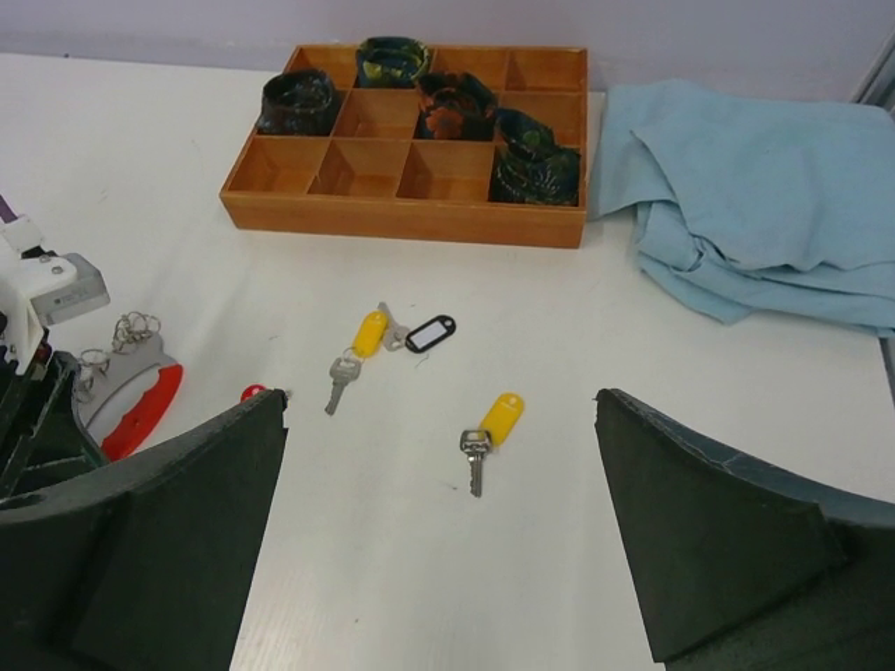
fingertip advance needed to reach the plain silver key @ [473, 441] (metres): 0.119
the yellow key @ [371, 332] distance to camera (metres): 0.473
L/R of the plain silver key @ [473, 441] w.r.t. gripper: right
